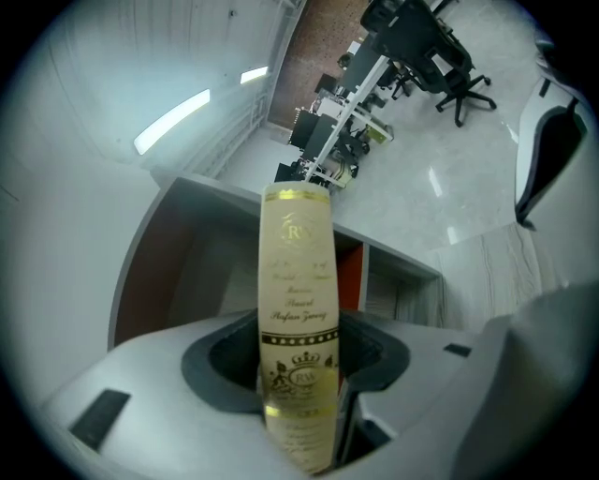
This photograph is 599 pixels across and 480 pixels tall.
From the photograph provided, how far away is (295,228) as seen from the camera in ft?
0.32

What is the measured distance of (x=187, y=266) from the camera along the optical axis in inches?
8.18

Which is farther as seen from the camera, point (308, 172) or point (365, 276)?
point (308, 172)

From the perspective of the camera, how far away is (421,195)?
1042mm

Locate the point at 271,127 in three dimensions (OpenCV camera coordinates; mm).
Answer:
(-836, -3391, 3581)

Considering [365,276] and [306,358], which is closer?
[306,358]

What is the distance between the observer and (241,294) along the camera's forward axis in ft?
0.76

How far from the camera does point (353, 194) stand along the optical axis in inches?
86.19

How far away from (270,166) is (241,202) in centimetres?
351.1

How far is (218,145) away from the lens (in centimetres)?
233.5

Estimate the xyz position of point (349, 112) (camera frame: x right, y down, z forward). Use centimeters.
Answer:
(59.4, -151.0, 129.0)

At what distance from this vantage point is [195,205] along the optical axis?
0.598 feet

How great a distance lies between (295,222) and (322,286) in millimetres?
47

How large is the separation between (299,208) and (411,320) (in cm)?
41.8

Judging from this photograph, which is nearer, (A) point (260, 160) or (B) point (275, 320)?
(B) point (275, 320)

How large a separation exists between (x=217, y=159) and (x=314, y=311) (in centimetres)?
350.1

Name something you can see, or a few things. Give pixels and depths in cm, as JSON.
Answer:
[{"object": "book", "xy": [298, 272], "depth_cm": 9.0}]

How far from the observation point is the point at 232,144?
9.156 ft
